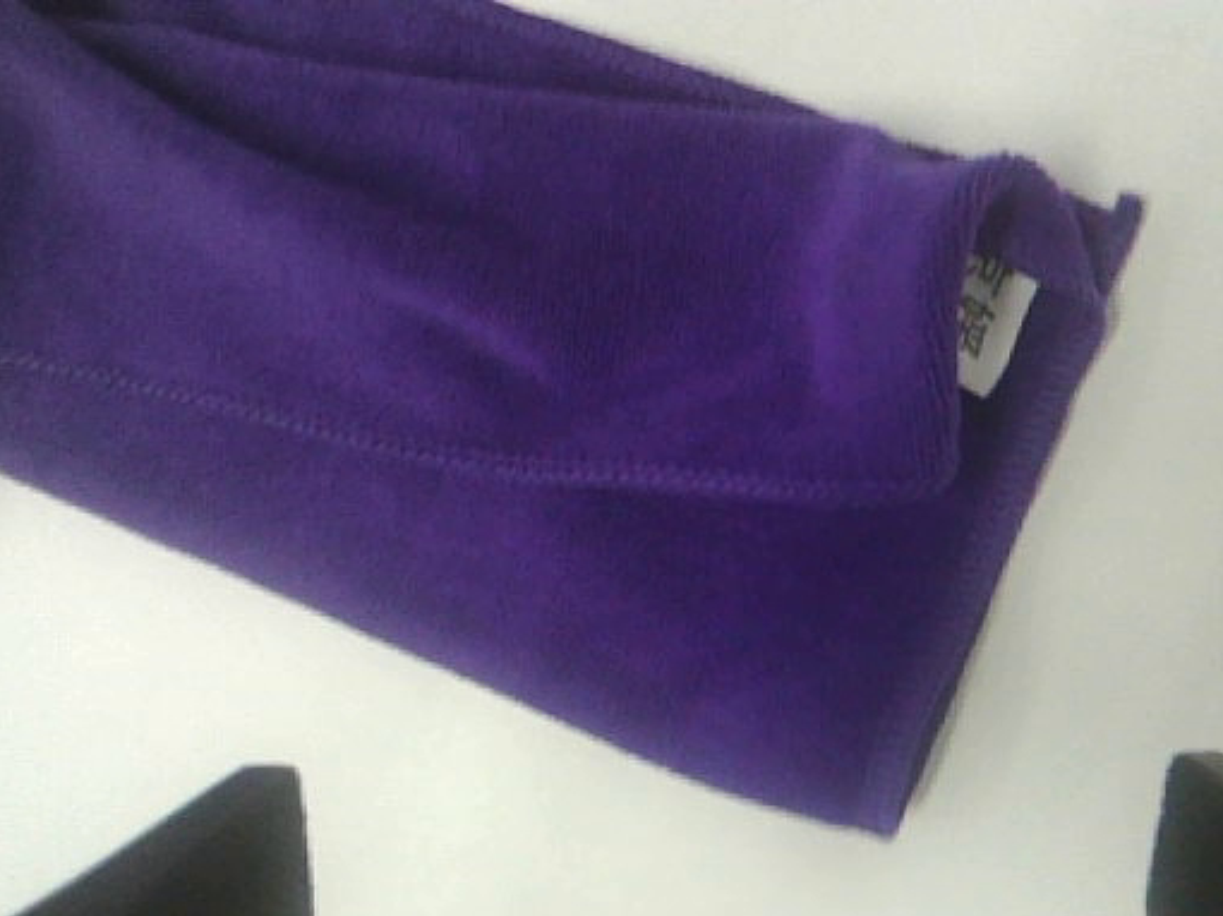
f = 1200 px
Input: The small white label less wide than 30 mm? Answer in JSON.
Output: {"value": true}
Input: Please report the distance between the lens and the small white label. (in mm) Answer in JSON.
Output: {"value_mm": 217}
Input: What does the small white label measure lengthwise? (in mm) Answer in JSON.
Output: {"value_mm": 23}
